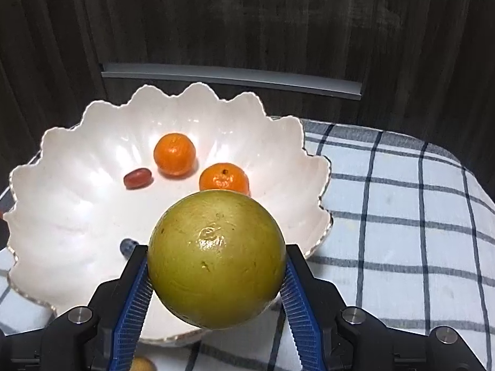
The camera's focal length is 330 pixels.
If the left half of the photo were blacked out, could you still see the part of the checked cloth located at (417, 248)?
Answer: yes
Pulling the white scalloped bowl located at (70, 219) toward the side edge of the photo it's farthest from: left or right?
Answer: right
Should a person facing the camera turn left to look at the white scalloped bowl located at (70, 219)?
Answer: no
